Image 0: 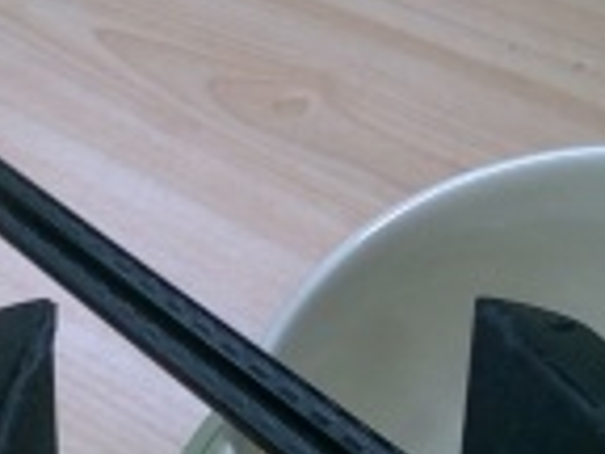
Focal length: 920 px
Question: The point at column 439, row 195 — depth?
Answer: About 13.7 cm

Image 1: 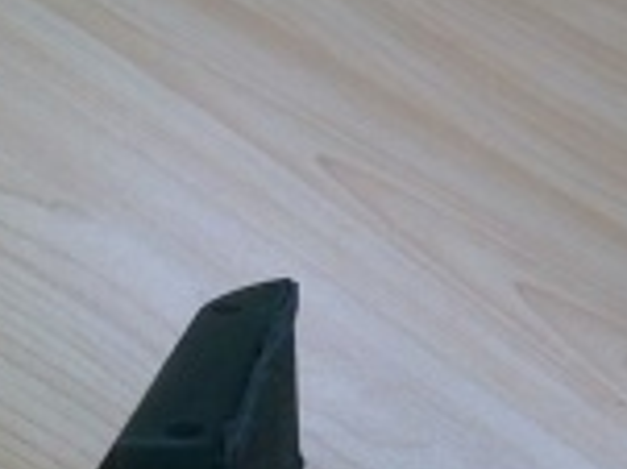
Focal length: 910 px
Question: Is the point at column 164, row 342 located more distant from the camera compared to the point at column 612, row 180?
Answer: No

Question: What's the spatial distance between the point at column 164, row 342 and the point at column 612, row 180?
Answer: About 15.4 cm

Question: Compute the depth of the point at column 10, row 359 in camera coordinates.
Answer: About 24.8 cm

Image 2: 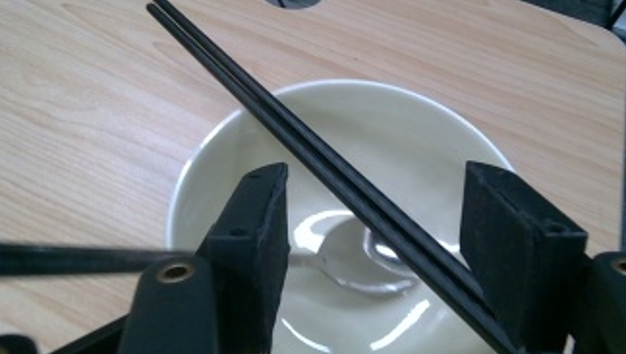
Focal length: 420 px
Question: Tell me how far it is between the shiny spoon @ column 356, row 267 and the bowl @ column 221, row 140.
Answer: About 7.3 cm

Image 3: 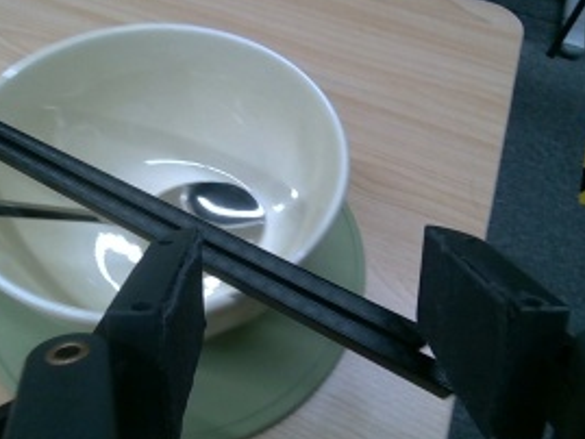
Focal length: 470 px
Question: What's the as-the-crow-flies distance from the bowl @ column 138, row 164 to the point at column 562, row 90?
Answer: About 146.0 cm

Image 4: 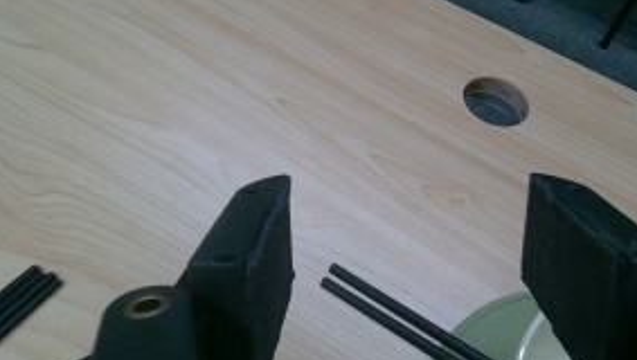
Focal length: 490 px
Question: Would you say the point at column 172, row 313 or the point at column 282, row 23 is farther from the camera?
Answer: The point at column 282, row 23

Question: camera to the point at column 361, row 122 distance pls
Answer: About 32.9 cm

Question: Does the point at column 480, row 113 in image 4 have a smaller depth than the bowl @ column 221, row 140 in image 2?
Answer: No

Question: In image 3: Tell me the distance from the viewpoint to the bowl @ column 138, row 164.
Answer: About 19.9 cm

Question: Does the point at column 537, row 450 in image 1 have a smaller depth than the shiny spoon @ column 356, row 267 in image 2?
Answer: No

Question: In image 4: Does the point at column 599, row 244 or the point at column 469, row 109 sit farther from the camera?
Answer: The point at column 469, row 109

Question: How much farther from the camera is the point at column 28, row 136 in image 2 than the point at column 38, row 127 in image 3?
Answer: 6.7 cm

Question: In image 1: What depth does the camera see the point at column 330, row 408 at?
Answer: About 24.2 cm

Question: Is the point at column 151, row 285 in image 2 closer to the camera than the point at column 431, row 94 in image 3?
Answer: Yes

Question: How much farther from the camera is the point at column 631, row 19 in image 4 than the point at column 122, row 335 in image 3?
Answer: 143.4 cm

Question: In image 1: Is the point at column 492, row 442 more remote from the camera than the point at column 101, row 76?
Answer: No

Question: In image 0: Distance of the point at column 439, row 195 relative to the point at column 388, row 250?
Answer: About 1.1 cm

